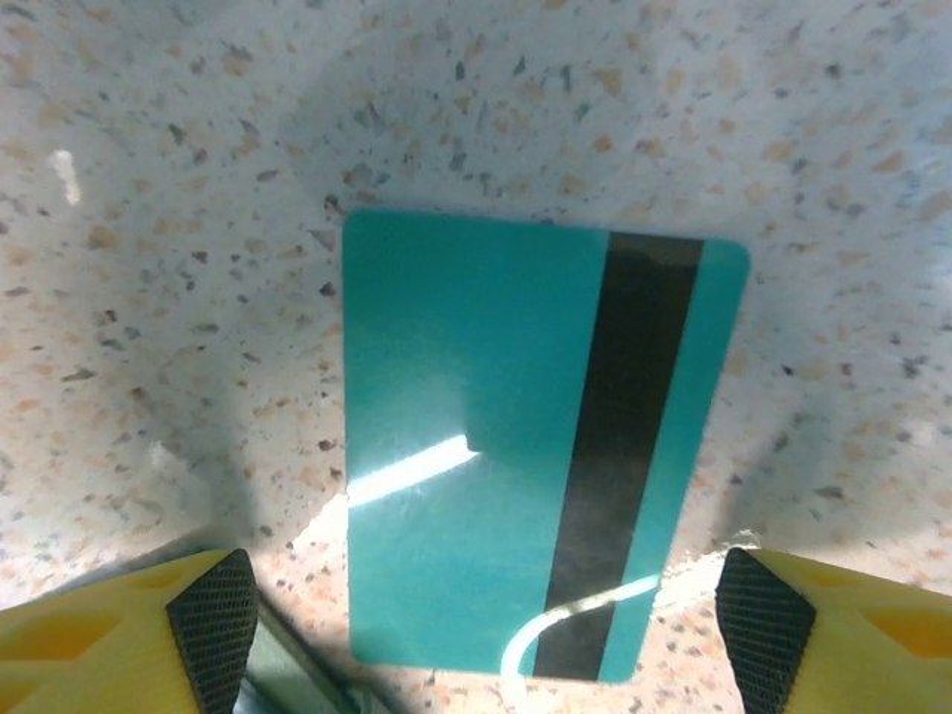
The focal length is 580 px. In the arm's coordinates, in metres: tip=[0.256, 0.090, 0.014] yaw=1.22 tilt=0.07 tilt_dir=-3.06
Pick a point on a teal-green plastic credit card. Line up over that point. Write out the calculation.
Teal-green plastic credit card: pixel (521, 448)
Going straight down, the gripper lands at: (487, 552)
Offset right in the picture: about 0.005 m
Offset up in the picture: about 0.021 m
Picture right, in the arm's axes = (cos(yaw), sin(yaw)) = (cos(1.22), sin(1.22)) = (0.344, 0.939)
Picture up, in the arm's axes = (-sin(yaw), cos(yaw)) = (-0.939, 0.344)
Move = offset right * picture right + offset up * picture up = 0.005 * (0.344, 0.939) + 0.021 * (-0.939, 0.344) = (-0.018, 0.012) m
Goal = tip + move = (0.256, 0.090) + (-0.018, 0.012) = (0.238, 0.102) m
Length of the move = sqrt((-0.018)^2 + 0.012^2) = 0.022 m
Lined up before the move (within 0.02 m)? 0.022 >= 0.02, so no
